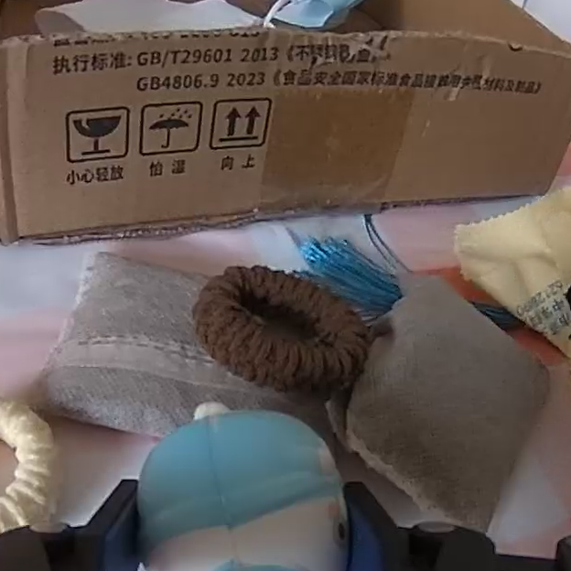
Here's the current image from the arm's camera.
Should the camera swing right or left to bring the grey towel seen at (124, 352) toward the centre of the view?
left
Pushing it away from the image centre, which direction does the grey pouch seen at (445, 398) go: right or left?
right
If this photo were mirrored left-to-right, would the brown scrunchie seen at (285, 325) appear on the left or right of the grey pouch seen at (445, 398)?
right
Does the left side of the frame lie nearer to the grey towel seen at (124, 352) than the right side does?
yes
